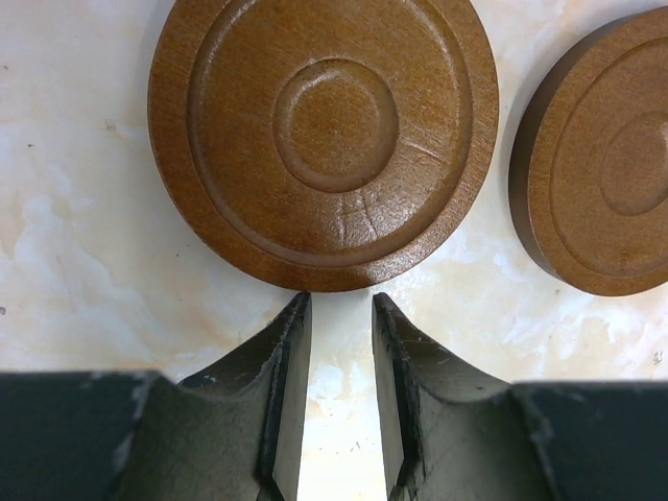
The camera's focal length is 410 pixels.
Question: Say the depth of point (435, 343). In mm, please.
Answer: About 97mm

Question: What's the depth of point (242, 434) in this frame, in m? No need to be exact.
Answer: About 0.05m

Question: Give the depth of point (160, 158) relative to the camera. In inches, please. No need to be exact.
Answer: About 5in

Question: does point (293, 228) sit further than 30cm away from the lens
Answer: No

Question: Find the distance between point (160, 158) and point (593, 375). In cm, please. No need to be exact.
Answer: About 22cm

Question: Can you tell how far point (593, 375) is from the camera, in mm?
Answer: About 201mm

